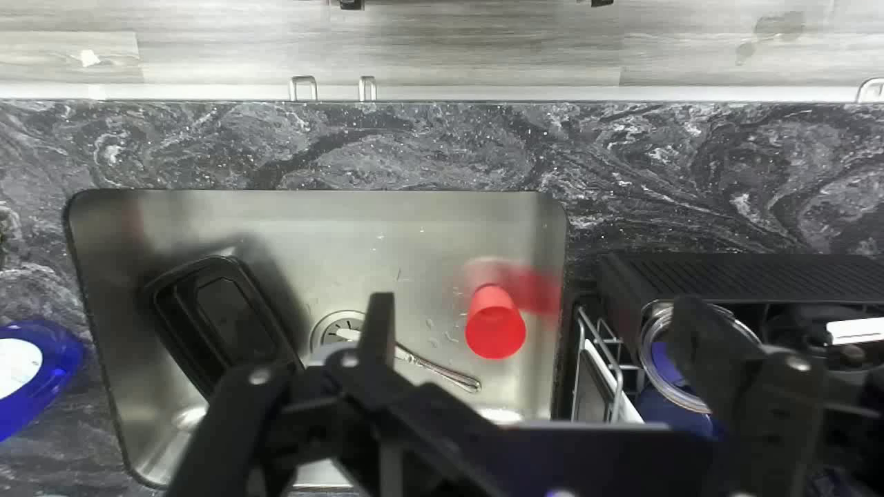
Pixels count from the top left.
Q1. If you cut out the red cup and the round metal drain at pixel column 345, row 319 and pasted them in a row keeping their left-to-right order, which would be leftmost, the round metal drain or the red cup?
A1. the round metal drain

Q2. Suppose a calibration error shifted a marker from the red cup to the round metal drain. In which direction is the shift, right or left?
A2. left

